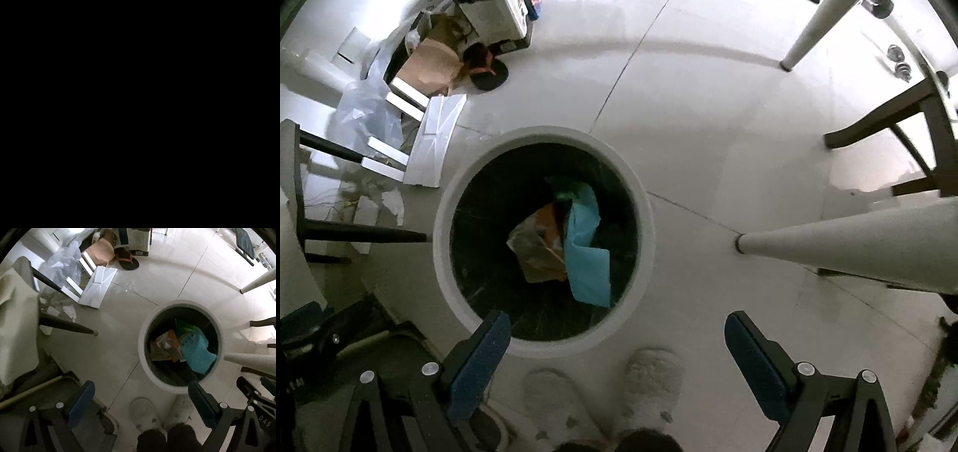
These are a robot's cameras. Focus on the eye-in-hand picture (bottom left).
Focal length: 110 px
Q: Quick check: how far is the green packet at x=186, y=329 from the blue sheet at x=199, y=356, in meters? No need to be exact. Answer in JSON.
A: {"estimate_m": 0.10}
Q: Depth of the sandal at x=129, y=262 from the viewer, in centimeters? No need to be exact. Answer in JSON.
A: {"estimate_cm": 55}
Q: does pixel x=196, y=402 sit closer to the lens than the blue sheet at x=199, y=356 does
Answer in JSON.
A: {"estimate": true}
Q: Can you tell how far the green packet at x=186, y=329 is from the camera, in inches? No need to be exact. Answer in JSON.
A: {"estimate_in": 14}
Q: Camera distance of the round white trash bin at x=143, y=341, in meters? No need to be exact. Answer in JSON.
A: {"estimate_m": 0.28}
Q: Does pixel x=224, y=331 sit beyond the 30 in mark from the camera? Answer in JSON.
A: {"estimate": false}
